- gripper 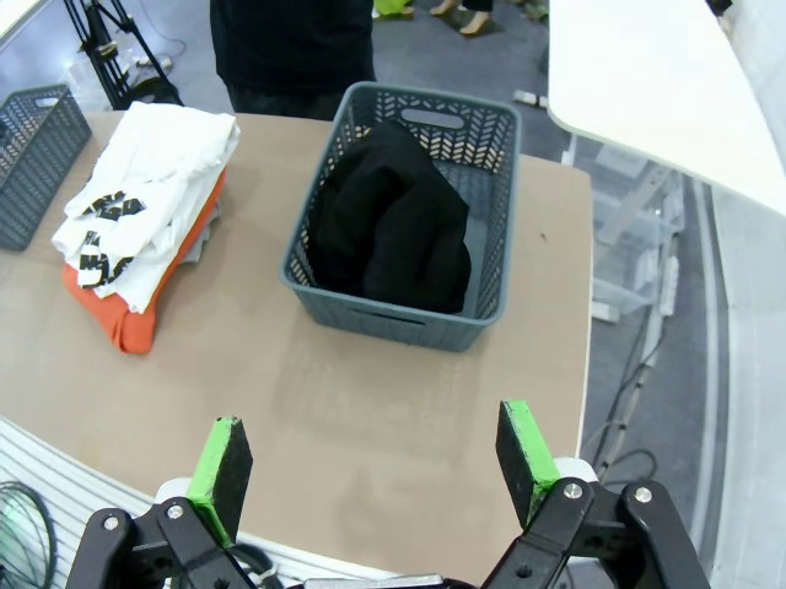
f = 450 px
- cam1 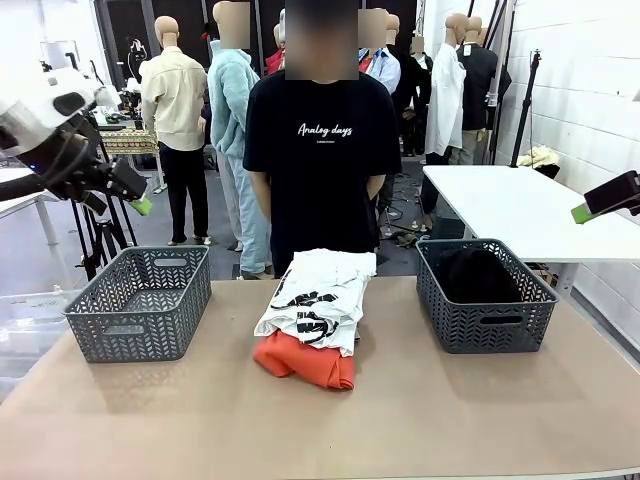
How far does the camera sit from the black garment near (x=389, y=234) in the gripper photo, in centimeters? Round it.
42 cm
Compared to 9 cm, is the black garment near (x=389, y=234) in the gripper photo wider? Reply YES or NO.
YES
